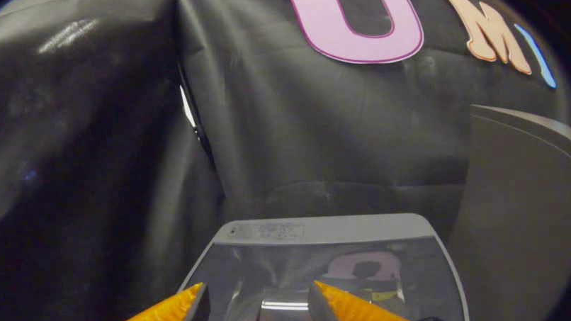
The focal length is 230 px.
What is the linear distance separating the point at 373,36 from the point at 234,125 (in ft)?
0.684

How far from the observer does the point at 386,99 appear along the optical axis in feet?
0.790

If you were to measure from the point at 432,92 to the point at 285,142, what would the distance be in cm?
19.8

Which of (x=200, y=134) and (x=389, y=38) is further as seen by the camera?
(x=200, y=134)

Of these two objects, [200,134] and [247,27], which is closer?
[247,27]

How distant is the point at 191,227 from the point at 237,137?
16.1 centimetres

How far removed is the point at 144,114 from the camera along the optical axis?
26.0cm

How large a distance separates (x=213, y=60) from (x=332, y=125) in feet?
0.548

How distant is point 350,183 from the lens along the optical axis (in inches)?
11.19

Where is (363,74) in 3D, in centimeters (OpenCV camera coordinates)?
(8.8, -11.3, 23.7)

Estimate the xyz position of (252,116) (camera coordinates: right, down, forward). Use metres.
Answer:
(-0.038, -0.061, 0.270)

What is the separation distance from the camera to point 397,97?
0.237m

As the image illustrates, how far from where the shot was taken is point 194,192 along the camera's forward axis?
0.293m

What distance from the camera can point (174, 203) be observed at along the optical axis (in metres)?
0.287

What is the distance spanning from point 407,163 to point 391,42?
16.8 cm

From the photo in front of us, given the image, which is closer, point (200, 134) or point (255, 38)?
point (255, 38)

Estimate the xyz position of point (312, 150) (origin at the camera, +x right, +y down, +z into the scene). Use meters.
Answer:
(0.032, -0.014, 0.278)

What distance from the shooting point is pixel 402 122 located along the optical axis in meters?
0.246

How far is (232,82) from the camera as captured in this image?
0.255 metres

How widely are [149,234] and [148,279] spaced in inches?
3.35

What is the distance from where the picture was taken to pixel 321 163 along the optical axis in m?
0.282
